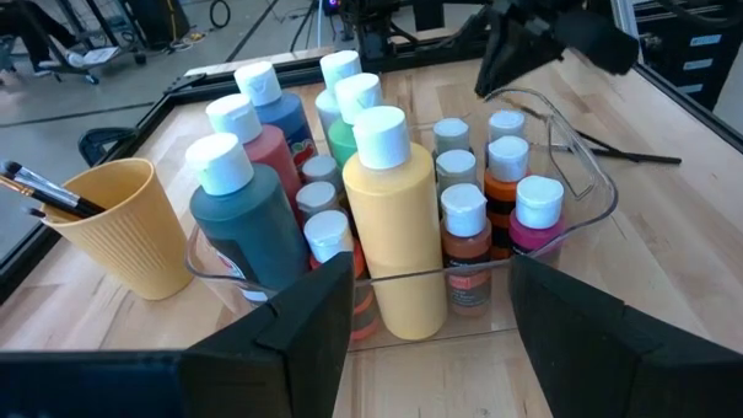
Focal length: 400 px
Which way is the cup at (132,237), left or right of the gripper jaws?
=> Left
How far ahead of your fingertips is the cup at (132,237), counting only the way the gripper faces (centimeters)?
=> ~17.8 cm
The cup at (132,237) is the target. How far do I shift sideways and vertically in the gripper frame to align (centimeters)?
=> 21.4 cm left, then 7.5 cm down
